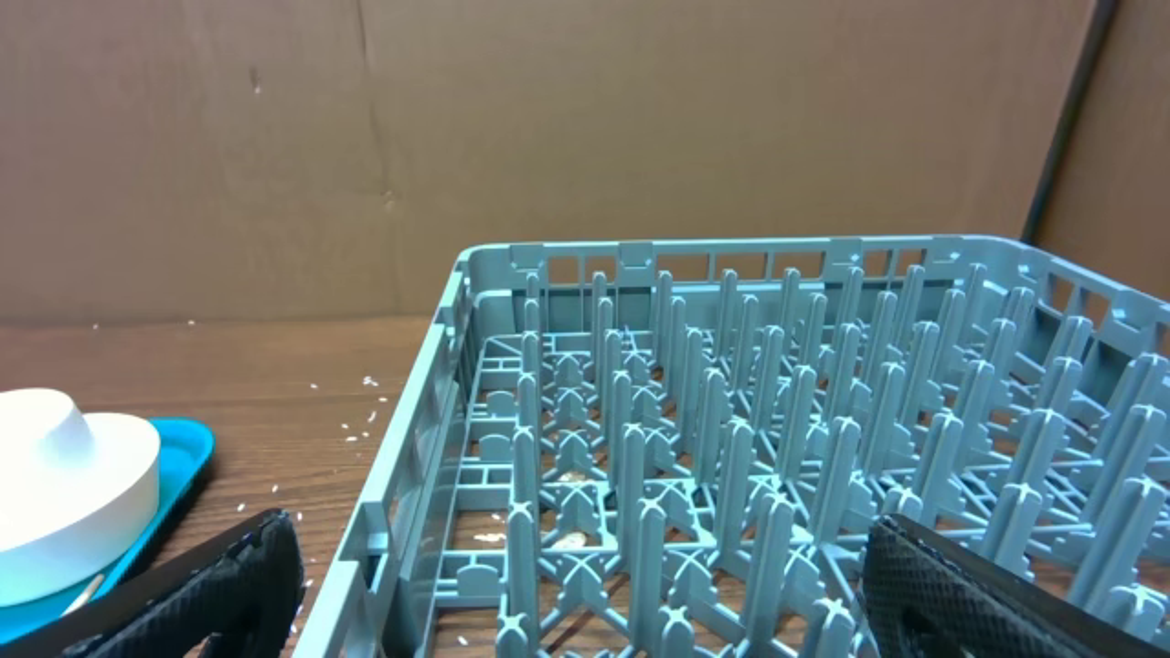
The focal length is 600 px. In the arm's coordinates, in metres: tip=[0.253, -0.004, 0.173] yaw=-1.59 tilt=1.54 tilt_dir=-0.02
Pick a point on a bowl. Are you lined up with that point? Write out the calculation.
Bowl: pixel (66, 485)
Where the gripper would land if lowered straight down: below the picture
Gap right in the picture ≈ -0.259 m
Gap up in the picture ≈ 0.159 m
Picture right, in the arm's axes = (cos(yaw), sin(yaw)) = (cos(-1.59), sin(-1.59)) = (-0.019, -1.000)
Picture up, in the arm's axes = (-sin(yaw), cos(yaw)) = (1.000, -0.019)
Move = gap right × picture right + gap up × picture up = -0.259 × (-0.019, -1.000) + 0.159 × (1.000, -0.019) = (0.164, 0.256) m
Goal = tip + move = (0.253, -0.004) + (0.164, 0.256) = (0.417, 0.252) m
Length of the move = √(0.164² + 0.256²) = 0.304 m
Lined up (within 0.02 m)? 0.304 ≥ 0.02, so no
